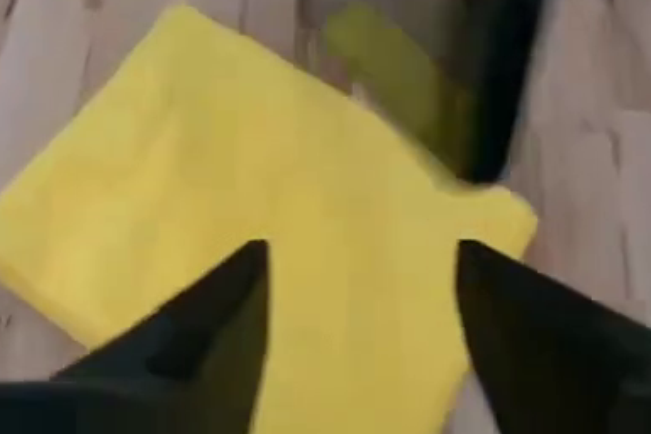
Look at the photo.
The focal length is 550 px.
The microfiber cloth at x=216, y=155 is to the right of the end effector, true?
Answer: No.
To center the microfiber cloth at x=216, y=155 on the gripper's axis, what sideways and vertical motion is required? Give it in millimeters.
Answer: 57 mm left, 23 mm down.
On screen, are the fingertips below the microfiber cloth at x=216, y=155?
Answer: Yes.
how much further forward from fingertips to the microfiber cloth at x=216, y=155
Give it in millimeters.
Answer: 137 mm forward.
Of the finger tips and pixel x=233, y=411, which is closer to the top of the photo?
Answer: The finger tips.
